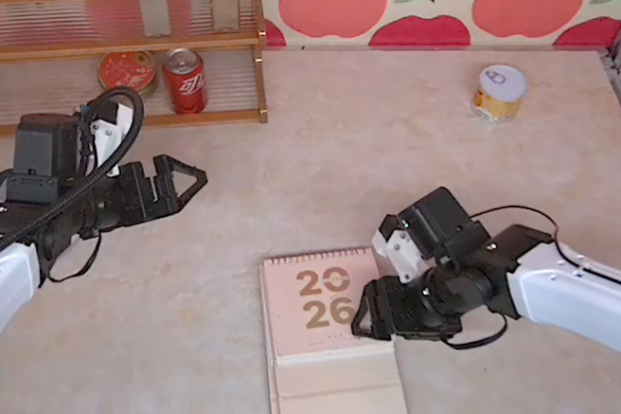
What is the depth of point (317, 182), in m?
1.062
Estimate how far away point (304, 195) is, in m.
1.044
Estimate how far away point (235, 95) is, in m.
1.163
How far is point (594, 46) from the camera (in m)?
1.256
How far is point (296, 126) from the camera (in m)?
1.126
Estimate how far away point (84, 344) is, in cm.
89.8
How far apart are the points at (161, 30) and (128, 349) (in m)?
0.449
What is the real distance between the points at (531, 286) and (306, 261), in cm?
37.4
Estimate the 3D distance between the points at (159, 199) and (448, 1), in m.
0.688
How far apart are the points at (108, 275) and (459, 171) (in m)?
0.550
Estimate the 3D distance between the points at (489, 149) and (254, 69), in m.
0.405
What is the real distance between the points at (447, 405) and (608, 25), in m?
0.749
